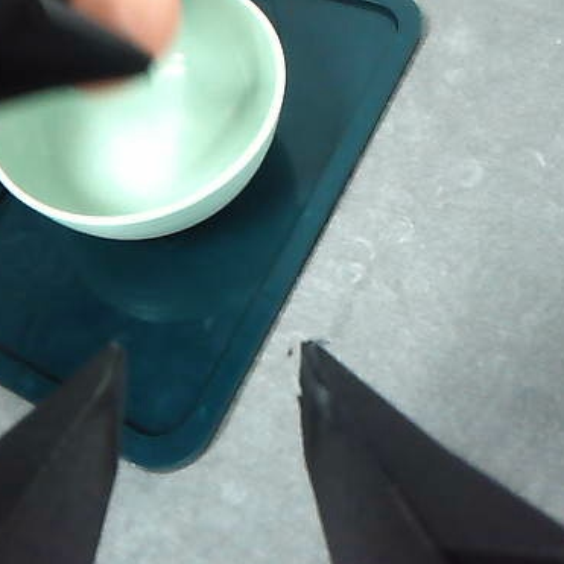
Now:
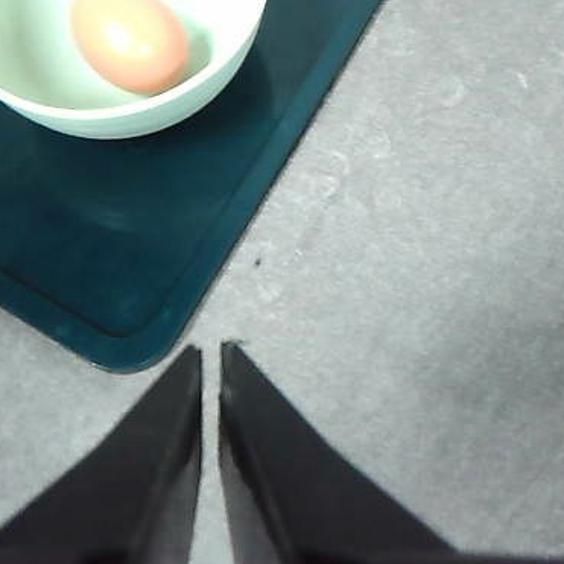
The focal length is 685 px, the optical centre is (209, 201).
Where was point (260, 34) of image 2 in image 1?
[280, 128]
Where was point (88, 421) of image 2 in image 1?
[130, 524]
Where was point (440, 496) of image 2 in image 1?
out of view
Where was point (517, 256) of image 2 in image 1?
[550, 336]
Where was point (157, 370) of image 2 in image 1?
[195, 467]
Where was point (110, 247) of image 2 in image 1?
[144, 343]
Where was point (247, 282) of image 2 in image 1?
[280, 373]
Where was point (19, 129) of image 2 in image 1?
[54, 231]
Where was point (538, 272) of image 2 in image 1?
out of view
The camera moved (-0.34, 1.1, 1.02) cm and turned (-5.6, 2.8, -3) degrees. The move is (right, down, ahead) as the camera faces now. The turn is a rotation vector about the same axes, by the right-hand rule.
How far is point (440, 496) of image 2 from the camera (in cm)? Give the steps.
Same point in image 1: out of view, so can't triangulate
Depth by eye ≈ 24.9 cm
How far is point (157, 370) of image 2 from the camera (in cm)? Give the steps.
Same point in image 1: (195, 467)
Lens distortion: small
Without the rotation = (195, 467) rotated by (5.6, -2.8, 3) degrees = (151, 391)
Disparity in y = 391 - 370 = 21 px
Pixels from centre = 391 - 201 = 190 px
Depth = (focal length × move down - pixels from centre × move ahead) / disparity = (685 × 1.1 - 190 × 1.02) / 21 = (753.5 - 193.8) / 21 = 559.7 / 21 = 26.7 cm
